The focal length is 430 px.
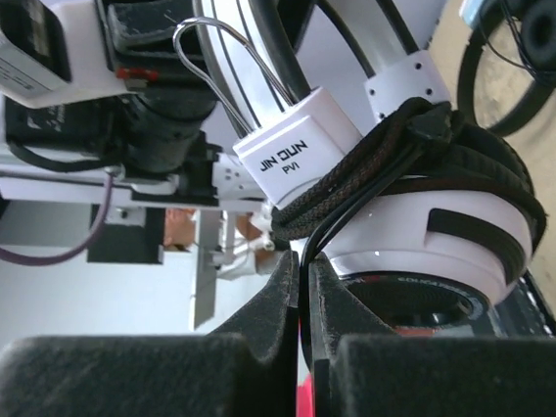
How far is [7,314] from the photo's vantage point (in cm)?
220.9

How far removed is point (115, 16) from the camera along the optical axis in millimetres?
208

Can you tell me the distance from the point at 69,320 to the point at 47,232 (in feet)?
2.37

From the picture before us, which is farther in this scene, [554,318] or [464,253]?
[554,318]

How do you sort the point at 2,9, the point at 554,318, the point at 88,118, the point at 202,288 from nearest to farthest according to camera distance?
the point at 2,9, the point at 88,118, the point at 554,318, the point at 202,288

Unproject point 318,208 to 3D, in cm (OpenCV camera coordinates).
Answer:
(1.4, 0.0, 14.3)

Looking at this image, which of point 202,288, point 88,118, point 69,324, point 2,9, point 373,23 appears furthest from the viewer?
point 69,324

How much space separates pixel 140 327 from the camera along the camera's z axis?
2183 millimetres

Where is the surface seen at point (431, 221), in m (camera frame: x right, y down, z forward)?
(0.052, 0.005, 0.142)

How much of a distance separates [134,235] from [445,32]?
38.75 inches

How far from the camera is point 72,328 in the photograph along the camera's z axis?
217.3 centimetres

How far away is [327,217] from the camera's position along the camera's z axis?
0.14 meters

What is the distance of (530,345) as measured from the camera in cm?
3.2

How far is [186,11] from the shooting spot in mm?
215

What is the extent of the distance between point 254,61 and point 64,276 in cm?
249.9

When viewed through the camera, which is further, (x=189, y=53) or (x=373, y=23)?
(x=373, y=23)

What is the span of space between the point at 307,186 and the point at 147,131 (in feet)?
0.57

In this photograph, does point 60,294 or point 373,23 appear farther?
point 60,294

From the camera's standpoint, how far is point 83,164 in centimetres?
31.9

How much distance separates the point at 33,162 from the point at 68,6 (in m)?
0.11

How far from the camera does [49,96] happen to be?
21.6cm

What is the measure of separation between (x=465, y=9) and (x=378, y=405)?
0.60 metres

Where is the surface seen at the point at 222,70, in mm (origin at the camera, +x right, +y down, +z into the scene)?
(-21, -54, 170)
